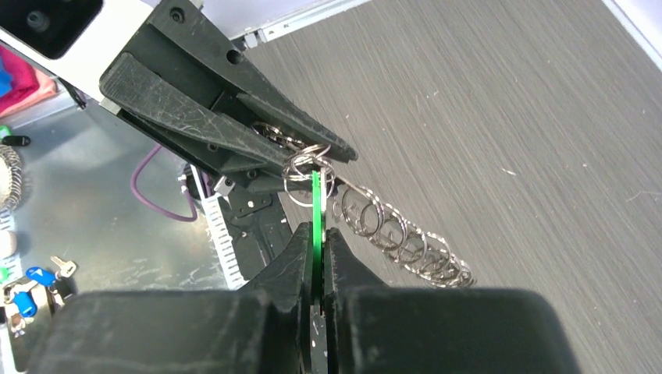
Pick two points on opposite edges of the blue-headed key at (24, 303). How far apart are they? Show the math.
True size ≈ 4.7 cm
Edges: (19, 292), (31, 317)
Size in the image = sqrt((31 - 19)^2 + (317 - 292)^2) = 28 px
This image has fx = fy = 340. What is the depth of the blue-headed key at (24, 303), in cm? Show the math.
Depth = focal length * true size / size in the image = 340 * 4.7 / 28 = 57.1 cm
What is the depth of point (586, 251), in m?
0.520
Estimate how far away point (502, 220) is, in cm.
54.3
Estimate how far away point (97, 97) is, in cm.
17.1
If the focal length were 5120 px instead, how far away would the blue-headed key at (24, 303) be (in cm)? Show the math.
Depth = focal length * true size / size in the image = 5120 * 4.7 / 28 = 859.4 cm
